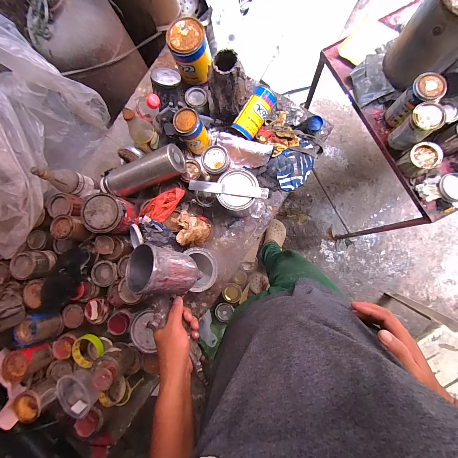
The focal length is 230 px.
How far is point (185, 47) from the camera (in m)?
0.593
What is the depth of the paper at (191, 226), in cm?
58.7
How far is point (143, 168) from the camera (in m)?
0.586
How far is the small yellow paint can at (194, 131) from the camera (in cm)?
63.7
